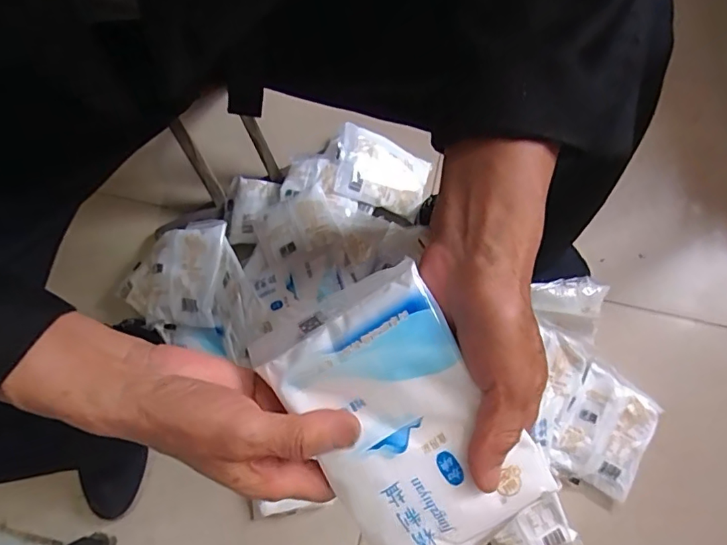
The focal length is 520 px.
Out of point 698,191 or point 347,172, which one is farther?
point 698,191

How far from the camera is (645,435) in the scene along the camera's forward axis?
70.5cm

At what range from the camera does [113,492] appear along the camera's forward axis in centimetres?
71.2

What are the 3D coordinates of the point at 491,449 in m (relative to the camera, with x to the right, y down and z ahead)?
(0.067, 0.092, 0.270)

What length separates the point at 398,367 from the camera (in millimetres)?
286

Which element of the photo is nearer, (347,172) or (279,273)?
(279,273)

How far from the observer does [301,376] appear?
298 mm

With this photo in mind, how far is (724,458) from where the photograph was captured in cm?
74.5

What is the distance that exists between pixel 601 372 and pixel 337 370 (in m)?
0.569

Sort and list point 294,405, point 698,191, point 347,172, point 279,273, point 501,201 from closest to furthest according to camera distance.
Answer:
point 501,201 → point 294,405 → point 279,273 → point 347,172 → point 698,191

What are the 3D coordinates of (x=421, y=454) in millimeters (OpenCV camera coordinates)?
(32, 101, 288)

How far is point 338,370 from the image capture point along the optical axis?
29.2cm

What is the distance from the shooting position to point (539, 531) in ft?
2.195

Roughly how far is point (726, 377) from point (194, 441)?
2.574ft

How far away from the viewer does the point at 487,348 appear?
0.269 metres

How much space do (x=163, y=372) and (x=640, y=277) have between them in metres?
0.719

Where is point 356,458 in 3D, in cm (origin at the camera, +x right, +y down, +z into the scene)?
(-0.4, 10.4, 29.1)

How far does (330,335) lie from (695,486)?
0.717m

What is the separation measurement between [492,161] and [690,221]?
2.242ft

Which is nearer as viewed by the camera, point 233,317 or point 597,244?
point 233,317

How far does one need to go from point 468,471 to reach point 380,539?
65 mm

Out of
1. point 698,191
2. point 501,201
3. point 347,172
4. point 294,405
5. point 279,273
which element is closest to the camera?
point 501,201

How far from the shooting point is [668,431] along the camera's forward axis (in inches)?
29.99
